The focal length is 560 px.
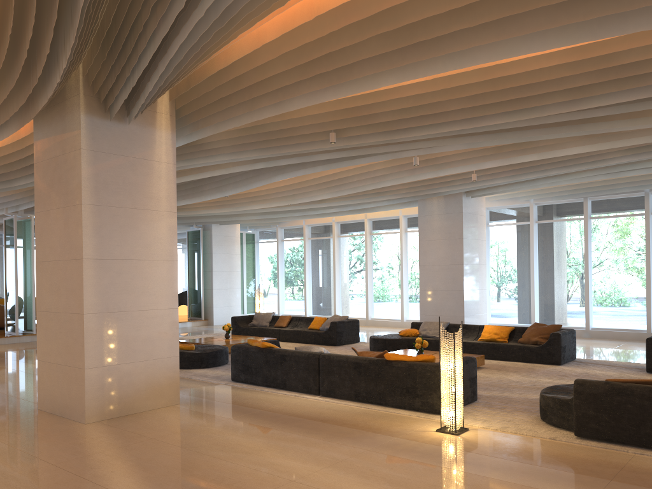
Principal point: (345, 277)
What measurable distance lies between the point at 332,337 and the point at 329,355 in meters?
5.56

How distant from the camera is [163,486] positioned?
4.44 meters

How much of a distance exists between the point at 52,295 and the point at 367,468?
454 centimetres

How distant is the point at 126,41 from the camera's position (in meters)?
5.18

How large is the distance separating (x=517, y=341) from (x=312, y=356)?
4.89 m

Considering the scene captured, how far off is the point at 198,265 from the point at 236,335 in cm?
681

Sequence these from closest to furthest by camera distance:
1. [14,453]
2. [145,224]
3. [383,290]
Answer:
[14,453] → [145,224] → [383,290]

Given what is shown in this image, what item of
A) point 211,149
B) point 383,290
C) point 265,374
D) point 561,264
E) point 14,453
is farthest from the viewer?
point 383,290

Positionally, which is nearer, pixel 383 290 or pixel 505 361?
pixel 505 361

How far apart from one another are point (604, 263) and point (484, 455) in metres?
10.5

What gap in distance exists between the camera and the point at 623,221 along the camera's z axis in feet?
45.1

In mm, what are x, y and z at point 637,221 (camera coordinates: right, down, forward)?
(7017, -1326, 13563)

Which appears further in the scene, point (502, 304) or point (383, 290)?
point (383, 290)

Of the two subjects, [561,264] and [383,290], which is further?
[383,290]

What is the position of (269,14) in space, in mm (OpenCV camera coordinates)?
(-699, -2413, 5198)

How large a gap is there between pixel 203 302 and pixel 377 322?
6.15 m

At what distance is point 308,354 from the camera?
7765 millimetres

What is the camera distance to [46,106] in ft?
22.8

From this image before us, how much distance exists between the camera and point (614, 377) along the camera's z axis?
8.64 meters

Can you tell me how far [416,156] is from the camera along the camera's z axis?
9.61 m

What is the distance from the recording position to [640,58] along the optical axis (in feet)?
18.5

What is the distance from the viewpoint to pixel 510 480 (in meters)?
4.46

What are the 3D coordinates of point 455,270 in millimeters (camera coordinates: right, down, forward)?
(2665, -165, 13680)
